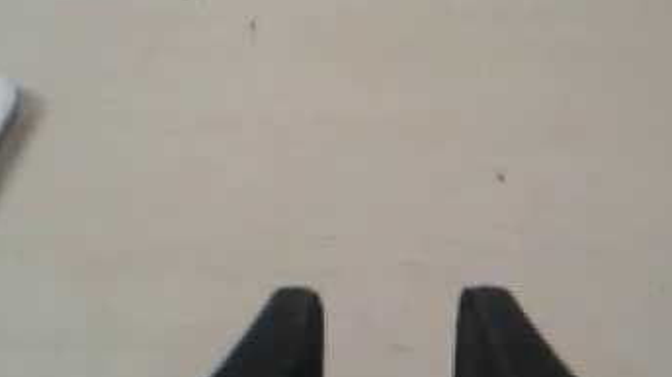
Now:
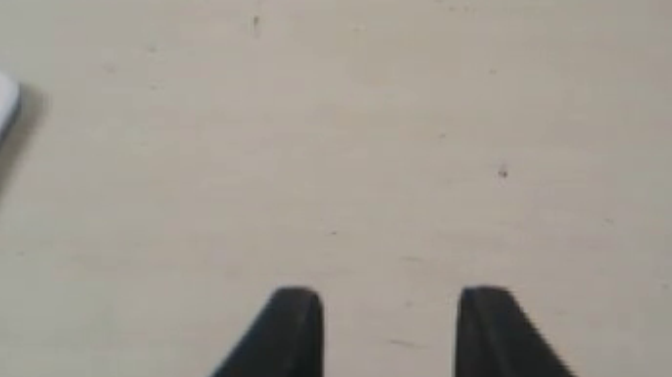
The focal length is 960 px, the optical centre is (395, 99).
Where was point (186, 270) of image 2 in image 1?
[184, 274]
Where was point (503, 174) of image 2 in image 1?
[500, 179]
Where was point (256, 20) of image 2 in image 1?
[255, 24]
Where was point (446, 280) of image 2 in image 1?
[444, 283]
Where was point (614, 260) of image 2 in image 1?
[612, 264]
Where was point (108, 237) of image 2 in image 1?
[106, 240]
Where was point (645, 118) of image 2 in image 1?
[643, 122]
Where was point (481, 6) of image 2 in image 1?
[479, 11]
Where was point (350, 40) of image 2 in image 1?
[348, 44]
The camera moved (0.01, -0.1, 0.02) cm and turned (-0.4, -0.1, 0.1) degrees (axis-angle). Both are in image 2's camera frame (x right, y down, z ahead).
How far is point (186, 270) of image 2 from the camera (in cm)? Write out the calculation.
In image 1: (184, 274)
Lens distortion: small
Corrected for the turn = (184, 274) rotated by (0.4, 0.1, -0.1) degrees = (186, 267)
Shift in y = 267 - 270 = -3 px, too small to triangulate
Depth by eye ≈ 36.9 cm
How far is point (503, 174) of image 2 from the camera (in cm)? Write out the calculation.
In image 1: (500, 179)
Lens distortion: small
Corrected for the turn = (500, 179) rotated by (0.4, 0.1, -0.1) degrees = (502, 172)
Shift in y = 172 - 174 = -2 px, too small to triangulate
Depth by eye ≈ 41.6 cm
